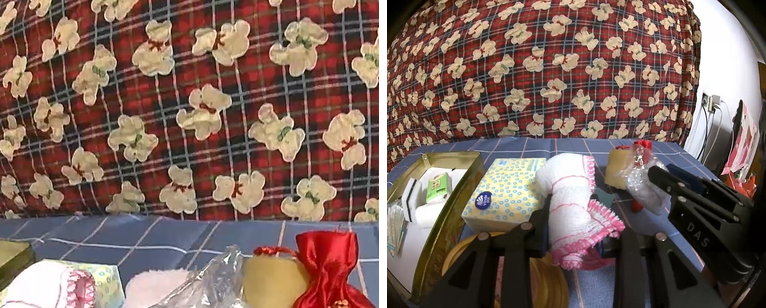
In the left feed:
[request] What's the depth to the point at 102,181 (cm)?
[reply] I'd say 51.1 centimeters.
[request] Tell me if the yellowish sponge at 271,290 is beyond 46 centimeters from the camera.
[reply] No
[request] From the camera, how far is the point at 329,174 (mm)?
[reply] Roughly 419 millimeters from the viewpoint.
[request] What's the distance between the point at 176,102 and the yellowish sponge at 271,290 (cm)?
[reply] roughly 31.2 centimeters
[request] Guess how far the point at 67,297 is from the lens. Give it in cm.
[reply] Somewhere near 14.0 centimeters.
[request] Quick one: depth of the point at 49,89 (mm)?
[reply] Somewhere near 490 millimeters.
